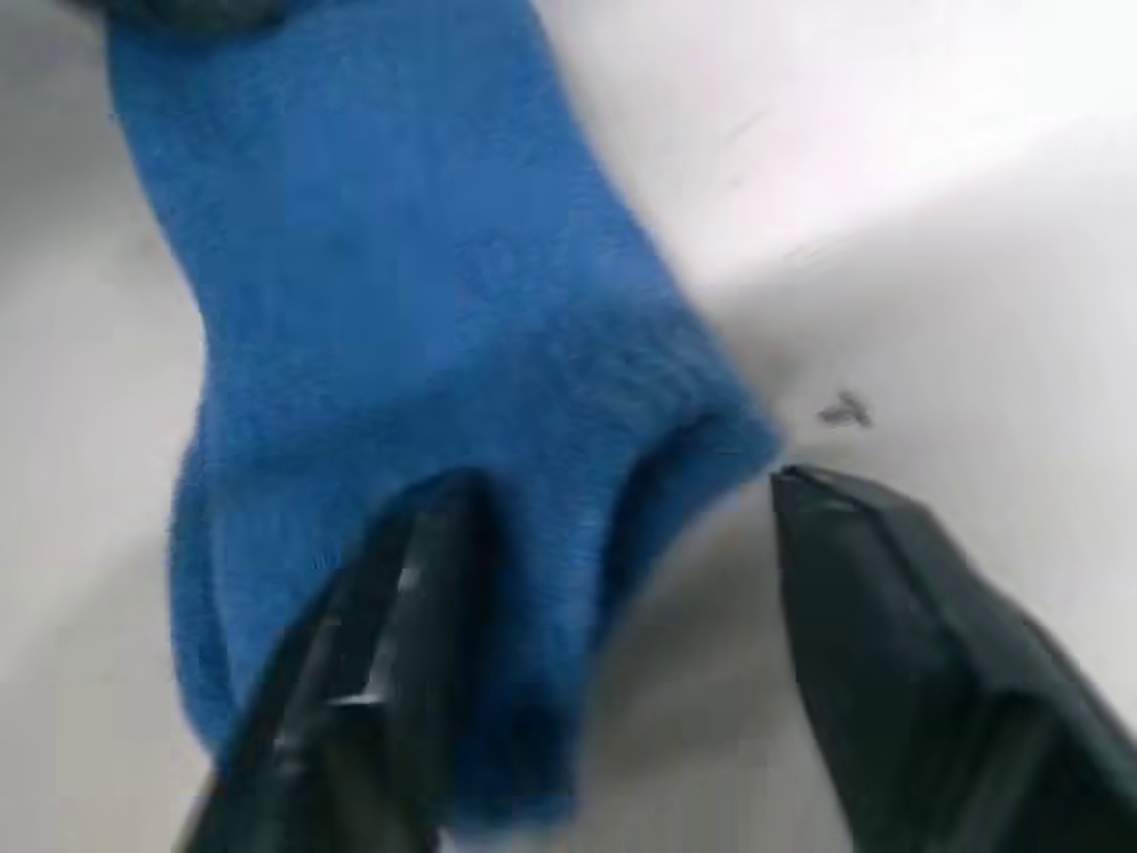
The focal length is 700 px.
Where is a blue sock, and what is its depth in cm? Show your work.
Pixel: (432, 294)
Endpoints: (196, 436), (734, 377)
Size in the image = √((734 - 196)² + (436 - 377)²) = 541 px
Physical size ≈ 8.4 cm
Depth = focal length · physical size / size in the image = 700 · 8.4 / 541 = 10.9 cm
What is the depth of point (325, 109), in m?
0.123
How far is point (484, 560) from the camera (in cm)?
8.8
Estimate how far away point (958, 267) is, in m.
0.124
